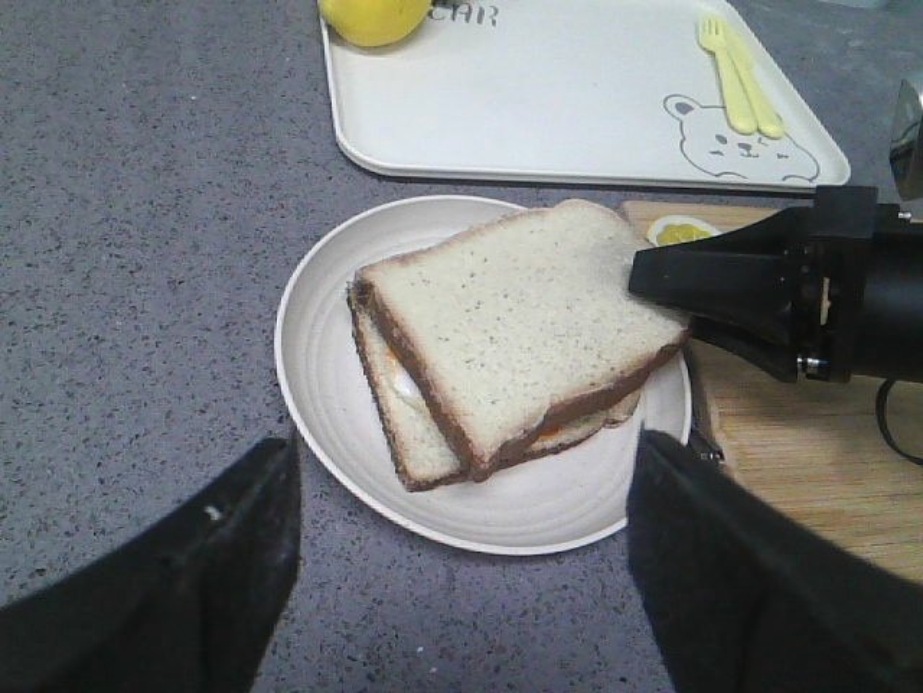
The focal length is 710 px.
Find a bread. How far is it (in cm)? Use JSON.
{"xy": [514, 324], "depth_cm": 30.2}
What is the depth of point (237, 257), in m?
0.36
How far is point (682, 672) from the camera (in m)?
0.09
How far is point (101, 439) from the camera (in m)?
0.29
